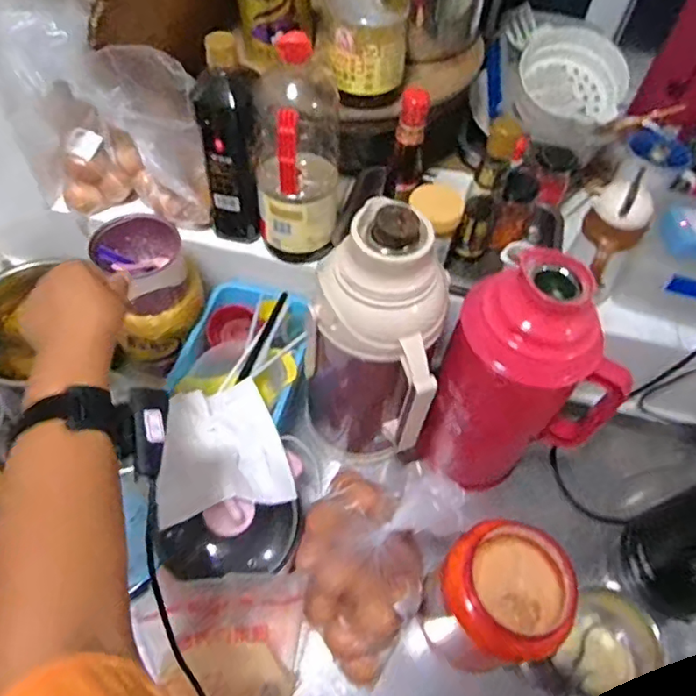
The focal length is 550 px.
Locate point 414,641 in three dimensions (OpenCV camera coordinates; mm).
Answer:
(80, 355, 661)

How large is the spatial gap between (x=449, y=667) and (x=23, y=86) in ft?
2.803

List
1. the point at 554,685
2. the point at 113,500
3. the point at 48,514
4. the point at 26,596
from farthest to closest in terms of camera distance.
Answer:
the point at 554,685, the point at 113,500, the point at 48,514, the point at 26,596

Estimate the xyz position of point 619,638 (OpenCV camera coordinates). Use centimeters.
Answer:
(32.6, 34.9, 65.6)

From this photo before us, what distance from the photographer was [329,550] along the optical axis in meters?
0.619

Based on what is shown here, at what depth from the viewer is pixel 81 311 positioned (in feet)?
1.379

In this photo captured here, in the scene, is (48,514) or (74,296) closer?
(48,514)

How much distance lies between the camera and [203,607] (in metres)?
0.553

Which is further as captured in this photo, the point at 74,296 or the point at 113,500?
the point at 74,296

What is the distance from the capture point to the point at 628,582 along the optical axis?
713mm

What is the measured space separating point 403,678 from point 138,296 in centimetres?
55.7

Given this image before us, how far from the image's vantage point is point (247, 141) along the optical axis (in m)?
0.667

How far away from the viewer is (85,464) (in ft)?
1.156

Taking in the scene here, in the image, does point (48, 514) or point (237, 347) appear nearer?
point (48, 514)

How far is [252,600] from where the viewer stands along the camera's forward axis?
57.1cm

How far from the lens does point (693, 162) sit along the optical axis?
30.47 inches

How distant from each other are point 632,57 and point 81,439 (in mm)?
1067

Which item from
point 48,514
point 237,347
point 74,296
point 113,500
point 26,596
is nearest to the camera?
point 26,596

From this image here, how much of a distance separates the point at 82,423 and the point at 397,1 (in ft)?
1.919

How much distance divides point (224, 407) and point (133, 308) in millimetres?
166

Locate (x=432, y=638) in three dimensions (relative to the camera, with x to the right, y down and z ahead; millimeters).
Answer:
(103, 353, 663)

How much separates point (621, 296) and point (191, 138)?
0.626 meters

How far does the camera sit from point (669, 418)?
0.795 meters
